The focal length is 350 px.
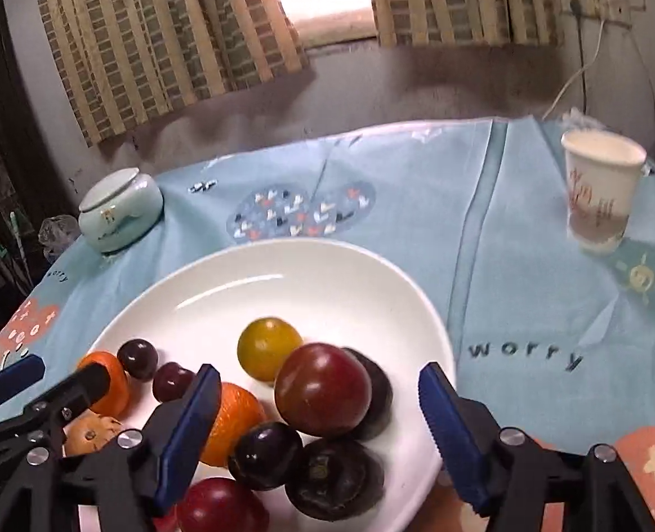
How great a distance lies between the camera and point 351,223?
1.070 ft

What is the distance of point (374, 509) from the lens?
11.9cm

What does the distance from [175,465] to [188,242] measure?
1.108ft

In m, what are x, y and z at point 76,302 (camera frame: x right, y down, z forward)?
(-0.308, 0.042, 0.344)

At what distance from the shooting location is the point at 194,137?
1.04m

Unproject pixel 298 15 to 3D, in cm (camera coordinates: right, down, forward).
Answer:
(-7.6, -69.2, 77.1)

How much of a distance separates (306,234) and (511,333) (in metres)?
0.21

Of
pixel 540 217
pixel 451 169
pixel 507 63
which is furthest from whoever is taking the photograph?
pixel 507 63

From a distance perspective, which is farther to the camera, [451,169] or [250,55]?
[250,55]

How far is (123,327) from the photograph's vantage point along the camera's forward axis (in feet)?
0.80

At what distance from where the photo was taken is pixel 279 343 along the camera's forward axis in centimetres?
18.4

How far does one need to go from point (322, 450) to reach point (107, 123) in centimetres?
120.1

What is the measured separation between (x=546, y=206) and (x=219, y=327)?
0.30 m

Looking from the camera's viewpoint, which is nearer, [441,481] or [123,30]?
[441,481]

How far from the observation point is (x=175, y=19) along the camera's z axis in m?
0.70

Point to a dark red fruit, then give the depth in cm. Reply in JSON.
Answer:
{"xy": [322, 388], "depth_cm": 13.3}

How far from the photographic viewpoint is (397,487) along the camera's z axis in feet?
0.40

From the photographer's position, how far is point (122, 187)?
0.41 meters
